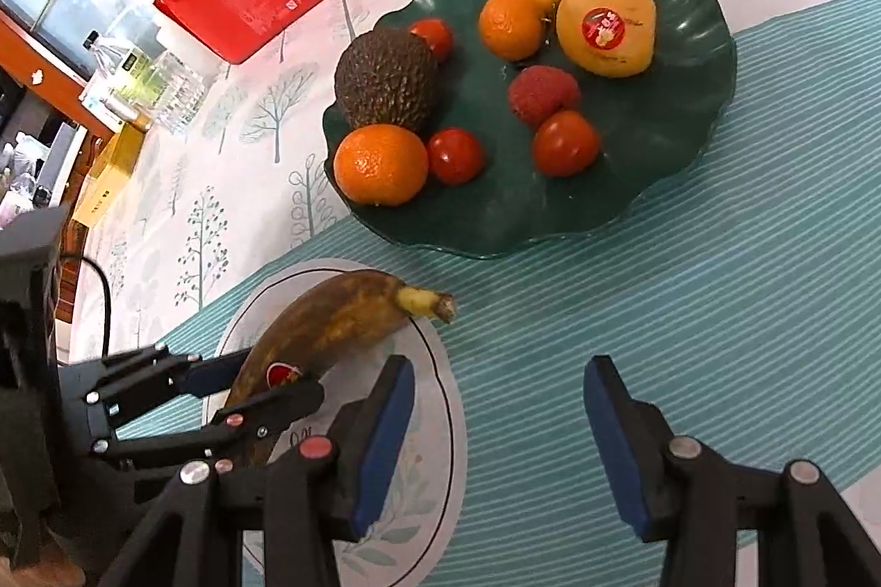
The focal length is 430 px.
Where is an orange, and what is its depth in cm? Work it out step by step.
Location: (379, 160)
Opposite edges: (380, 123), (380, 205)
Apparent span = 205 - 123 = 82 px
Real span: about 3.8 cm
Distance from the camera = focal length * real span / apparent span = 430 * 3.8 / 82 = 19.9 cm
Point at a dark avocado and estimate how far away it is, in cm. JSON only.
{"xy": [386, 76], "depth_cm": 20.2}
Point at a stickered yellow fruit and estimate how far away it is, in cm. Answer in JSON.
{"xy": [606, 19], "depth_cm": 16.8}
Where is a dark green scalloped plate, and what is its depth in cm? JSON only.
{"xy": [653, 119], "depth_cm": 17.9}
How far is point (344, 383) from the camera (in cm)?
20.1
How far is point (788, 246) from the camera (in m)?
0.153
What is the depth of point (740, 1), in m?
0.207
